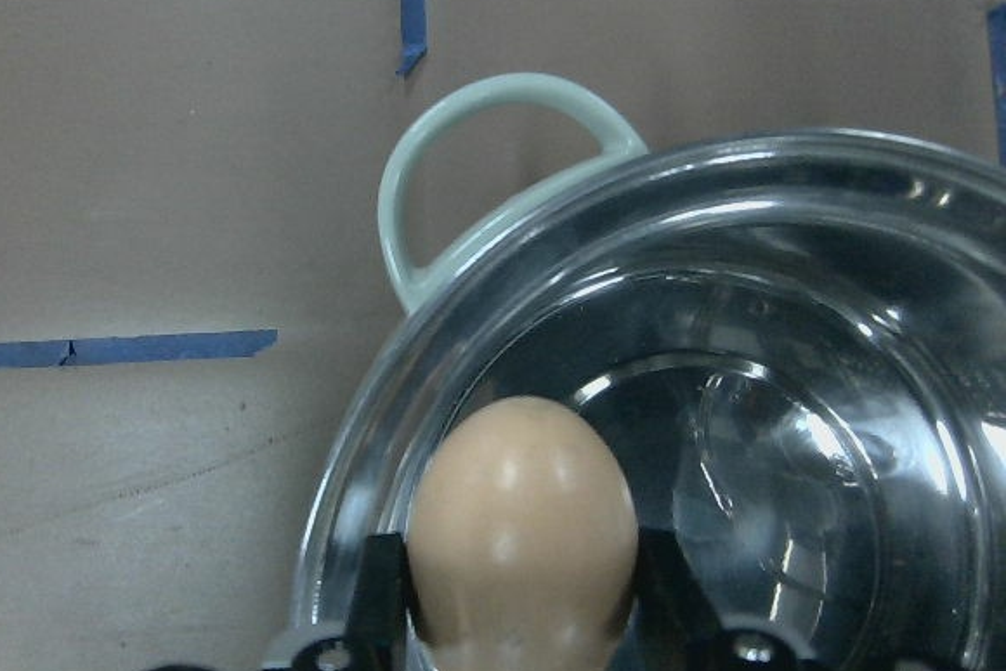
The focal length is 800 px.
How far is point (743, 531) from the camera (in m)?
0.283
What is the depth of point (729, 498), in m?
0.285
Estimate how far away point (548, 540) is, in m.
0.144
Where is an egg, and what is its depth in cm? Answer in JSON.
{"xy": [522, 517], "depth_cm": 14.5}
